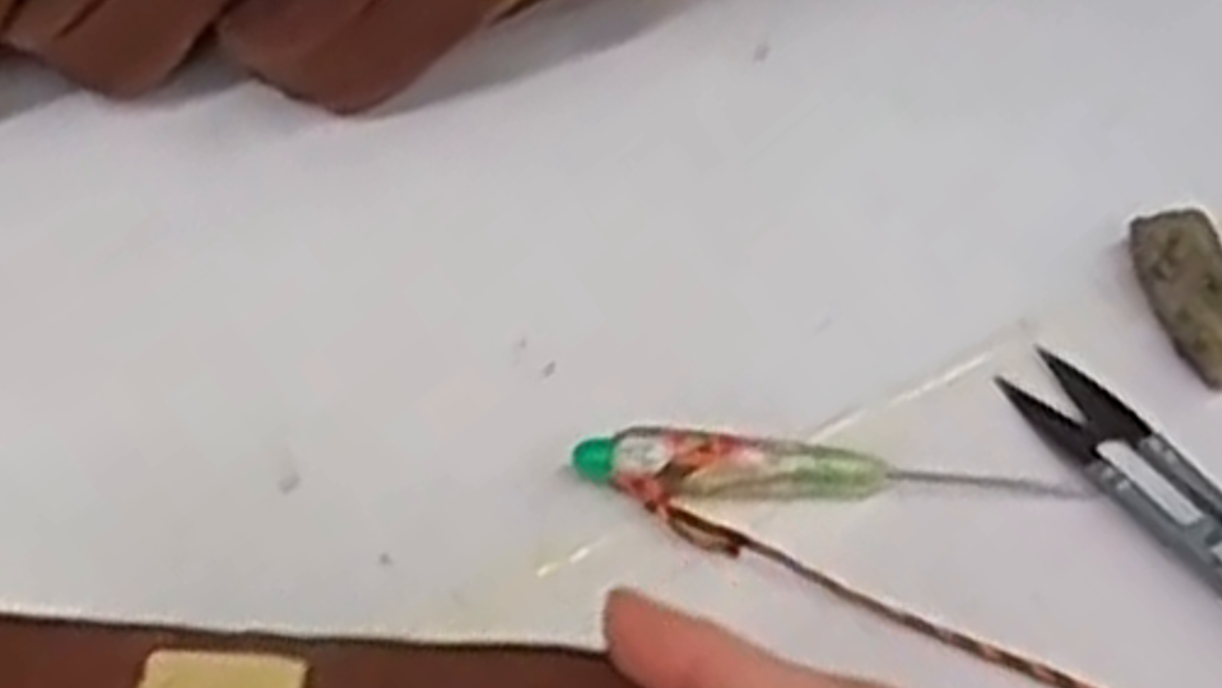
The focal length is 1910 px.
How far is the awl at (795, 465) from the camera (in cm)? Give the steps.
Edges: (601, 485), (1076, 485)
Physical span ≈ 10.8 cm
Span in pixels = 1076 - 601 = 475 px
Distance = focal length × physical span / span in pixels = 1910 × 10.8 / 475 = 43.4 cm
